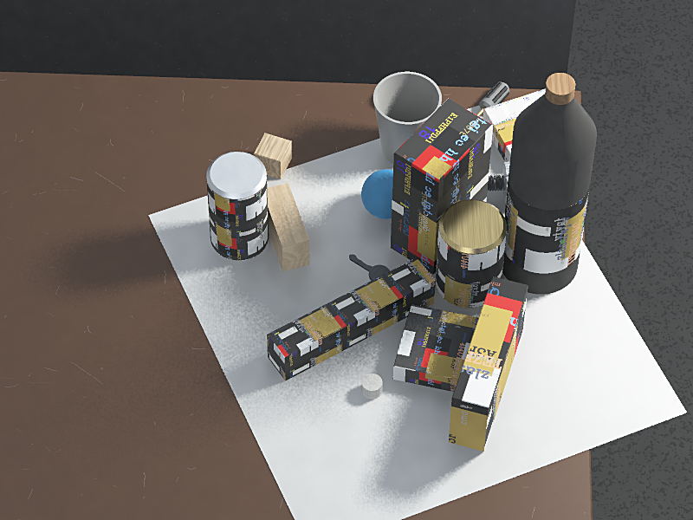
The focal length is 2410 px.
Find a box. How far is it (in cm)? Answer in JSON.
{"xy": [488, 364], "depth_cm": 253.7}
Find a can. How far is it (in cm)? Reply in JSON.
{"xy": [469, 251], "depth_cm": 259.9}
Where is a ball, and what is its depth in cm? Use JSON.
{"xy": [378, 193], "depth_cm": 271.8}
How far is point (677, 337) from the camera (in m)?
3.401
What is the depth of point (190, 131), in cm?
283.5
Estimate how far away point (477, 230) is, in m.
2.613
